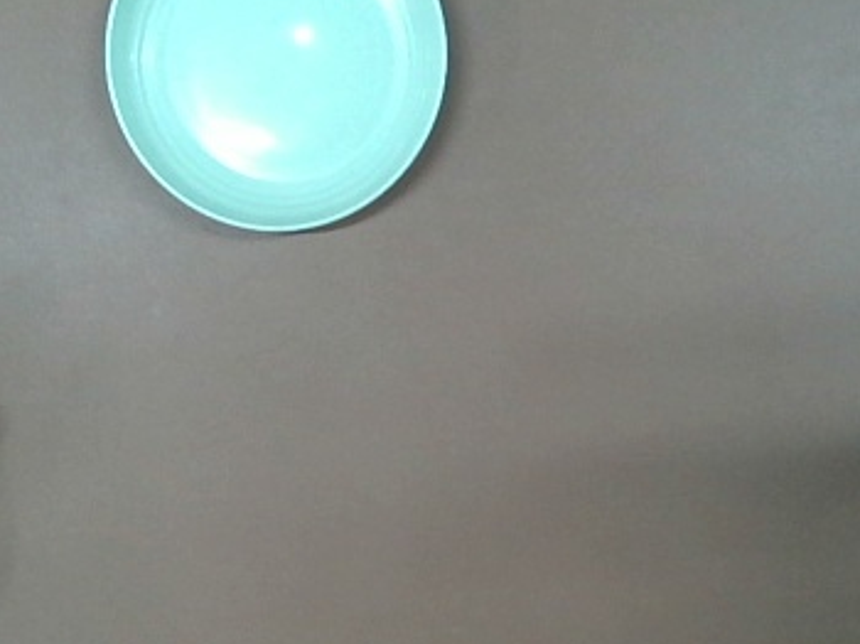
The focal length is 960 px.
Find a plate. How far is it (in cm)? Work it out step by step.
Position in the image: (278, 47)
Edges: (106, 52), (445, 52)
Span in the image = 445 − 106 = 339 px
True span ≈ 19.7 cm
Depth = focal length × true span ÷ span in the image = 960 × 19.7 ÷ 339 = 55.8 cm
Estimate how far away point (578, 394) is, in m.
0.600
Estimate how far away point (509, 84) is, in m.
0.569
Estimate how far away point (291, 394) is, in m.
0.605
